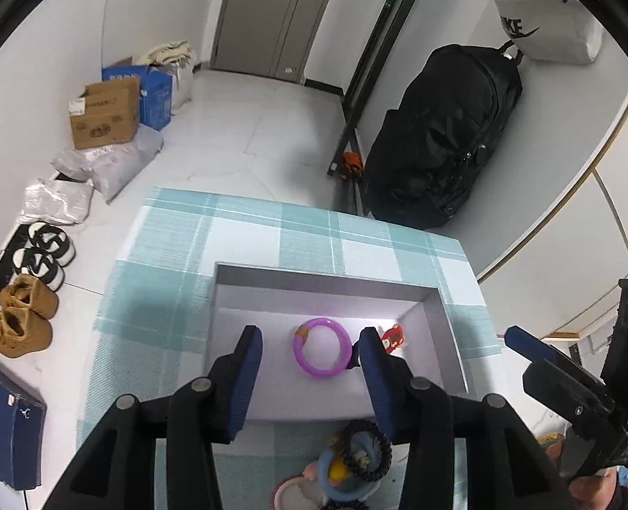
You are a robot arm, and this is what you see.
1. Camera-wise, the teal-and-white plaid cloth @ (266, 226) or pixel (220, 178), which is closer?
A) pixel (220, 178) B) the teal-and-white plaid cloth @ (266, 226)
B
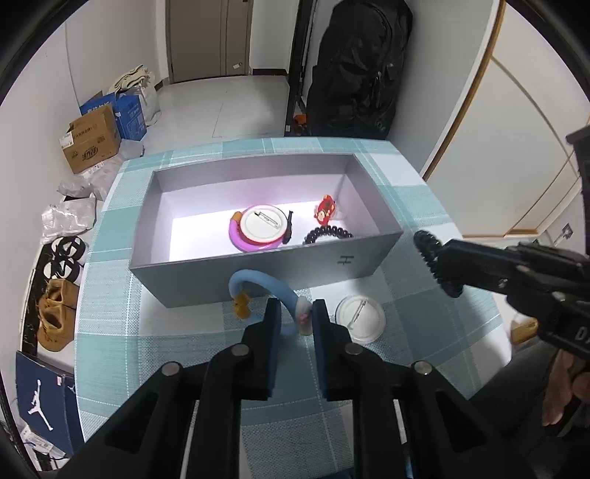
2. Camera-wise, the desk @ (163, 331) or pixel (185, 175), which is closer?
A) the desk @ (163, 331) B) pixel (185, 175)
A
